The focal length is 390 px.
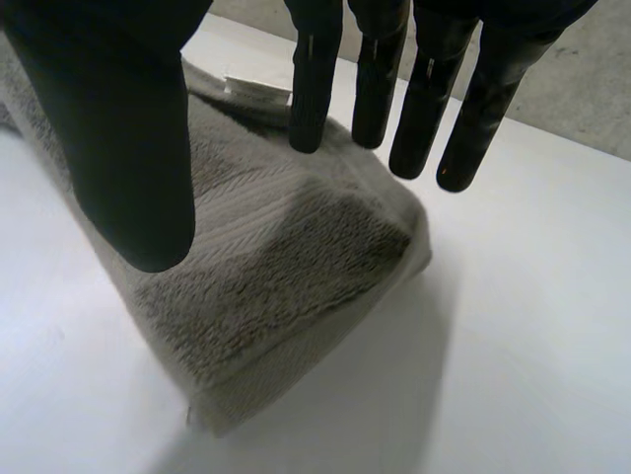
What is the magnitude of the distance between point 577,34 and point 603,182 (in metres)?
0.211

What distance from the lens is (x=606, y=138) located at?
0.572 m

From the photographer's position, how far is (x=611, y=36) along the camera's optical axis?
0.521m

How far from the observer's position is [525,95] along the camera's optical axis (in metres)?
0.591

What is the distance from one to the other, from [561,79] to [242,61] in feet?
1.578

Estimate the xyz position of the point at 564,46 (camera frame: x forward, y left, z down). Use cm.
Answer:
(54.6, -35.9, -26.5)

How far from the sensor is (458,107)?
612 millimetres

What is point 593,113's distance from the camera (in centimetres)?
56.6

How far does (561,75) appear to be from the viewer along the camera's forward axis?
1.844 ft

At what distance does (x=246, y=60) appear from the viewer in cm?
61.5

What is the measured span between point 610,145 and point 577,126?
0.055 metres

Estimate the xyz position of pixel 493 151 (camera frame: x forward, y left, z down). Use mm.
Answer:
(521, -245, -111)

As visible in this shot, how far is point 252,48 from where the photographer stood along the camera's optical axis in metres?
0.646

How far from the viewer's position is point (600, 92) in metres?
0.551

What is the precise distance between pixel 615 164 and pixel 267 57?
0.547 metres

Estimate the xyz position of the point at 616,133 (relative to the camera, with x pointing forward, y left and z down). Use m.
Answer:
(0.566, -0.448, -0.147)
